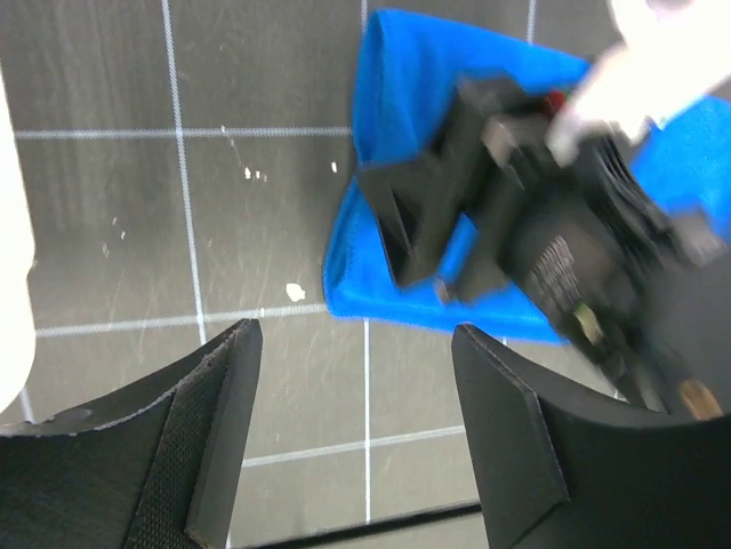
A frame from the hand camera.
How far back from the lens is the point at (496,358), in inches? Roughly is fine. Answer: 4 inches
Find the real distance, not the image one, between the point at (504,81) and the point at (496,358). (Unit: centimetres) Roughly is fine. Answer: 9 centimetres
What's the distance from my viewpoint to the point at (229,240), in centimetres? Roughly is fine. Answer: 27 centimetres
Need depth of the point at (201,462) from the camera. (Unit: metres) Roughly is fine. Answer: 0.09 metres
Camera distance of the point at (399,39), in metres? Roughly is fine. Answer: 0.24 metres
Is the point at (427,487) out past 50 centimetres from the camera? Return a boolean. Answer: false
